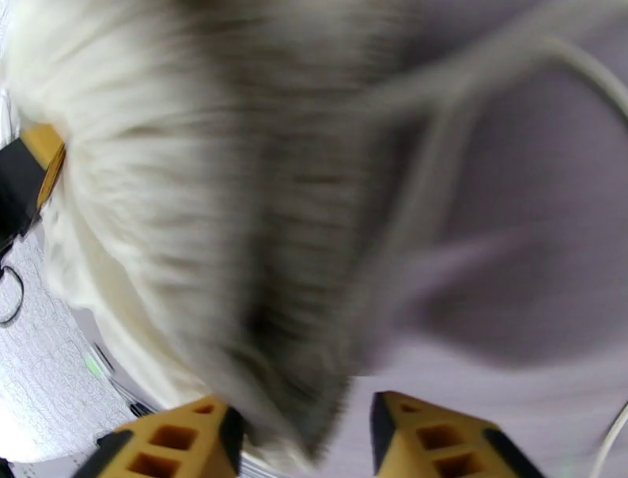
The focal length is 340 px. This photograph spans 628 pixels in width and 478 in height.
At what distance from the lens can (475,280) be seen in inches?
3.26

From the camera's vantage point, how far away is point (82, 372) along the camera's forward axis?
2.019 ft

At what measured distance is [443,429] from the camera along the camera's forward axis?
6.8 cm

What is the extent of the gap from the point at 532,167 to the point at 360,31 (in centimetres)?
5.2

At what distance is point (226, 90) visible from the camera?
0.264 feet

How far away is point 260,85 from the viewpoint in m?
0.081

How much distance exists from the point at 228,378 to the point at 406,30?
98mm

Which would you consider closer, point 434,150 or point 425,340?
point 434,150

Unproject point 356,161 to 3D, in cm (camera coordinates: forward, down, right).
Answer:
(8.4, -2.0, 1.1)

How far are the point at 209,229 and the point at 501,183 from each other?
0.249 ft

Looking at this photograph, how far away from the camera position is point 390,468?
0.068 meters

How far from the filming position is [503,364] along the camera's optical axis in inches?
3.44

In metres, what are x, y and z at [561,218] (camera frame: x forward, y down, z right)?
(0.063, -0.005, 0.060)

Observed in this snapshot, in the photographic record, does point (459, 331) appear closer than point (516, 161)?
No

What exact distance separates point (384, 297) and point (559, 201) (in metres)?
0.060

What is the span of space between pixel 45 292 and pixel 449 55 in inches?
34.32

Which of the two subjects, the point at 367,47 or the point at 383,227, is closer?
the point at 367,47

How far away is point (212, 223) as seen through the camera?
0.088m

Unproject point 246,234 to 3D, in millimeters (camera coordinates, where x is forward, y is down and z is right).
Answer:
(90, -1, -18)

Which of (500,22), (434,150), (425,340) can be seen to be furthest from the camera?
(425,340)

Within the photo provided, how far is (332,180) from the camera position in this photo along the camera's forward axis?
0.087 metres

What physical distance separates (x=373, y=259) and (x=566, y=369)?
0.246 ft

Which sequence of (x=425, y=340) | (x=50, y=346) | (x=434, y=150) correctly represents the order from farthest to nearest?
(x=50, y=346), (x=425, y=340), (x=434, y=150)
